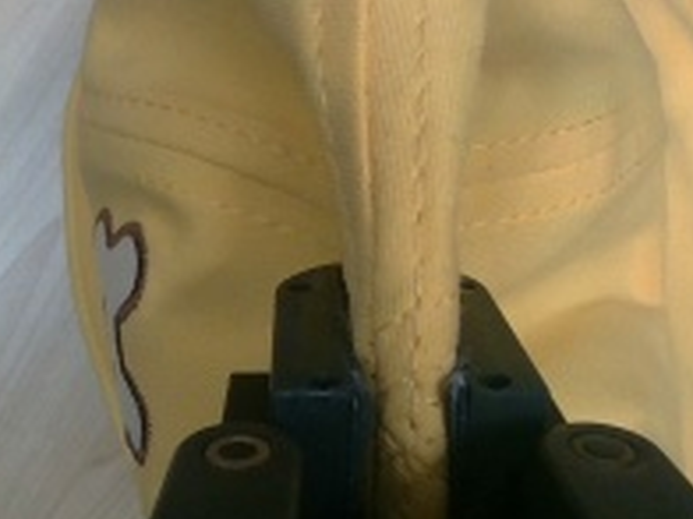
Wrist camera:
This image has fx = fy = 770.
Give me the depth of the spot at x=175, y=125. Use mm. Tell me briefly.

Approximately 147 mm.

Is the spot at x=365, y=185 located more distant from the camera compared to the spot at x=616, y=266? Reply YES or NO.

NO

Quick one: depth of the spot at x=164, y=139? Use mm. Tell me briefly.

Depth: 147 mm.

